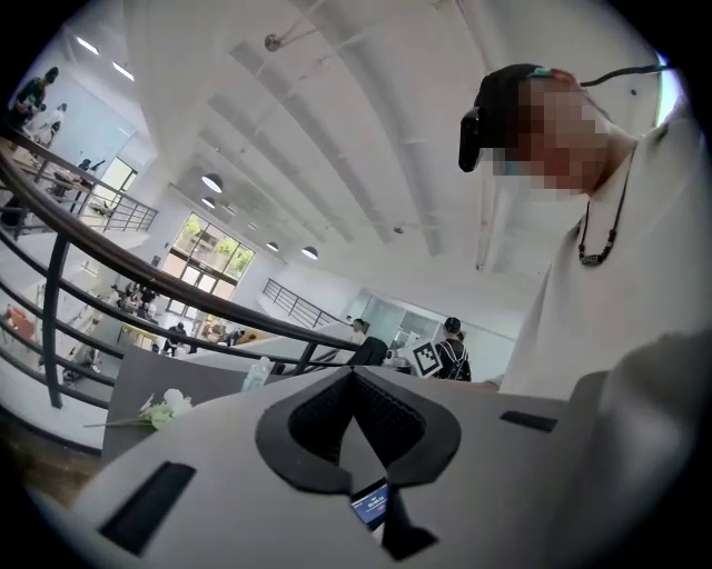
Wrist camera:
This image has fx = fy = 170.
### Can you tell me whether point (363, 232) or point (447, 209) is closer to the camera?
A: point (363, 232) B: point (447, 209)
B

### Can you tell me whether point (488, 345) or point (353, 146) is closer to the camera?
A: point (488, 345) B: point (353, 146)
B

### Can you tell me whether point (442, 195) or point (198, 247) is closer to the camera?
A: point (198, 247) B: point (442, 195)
B

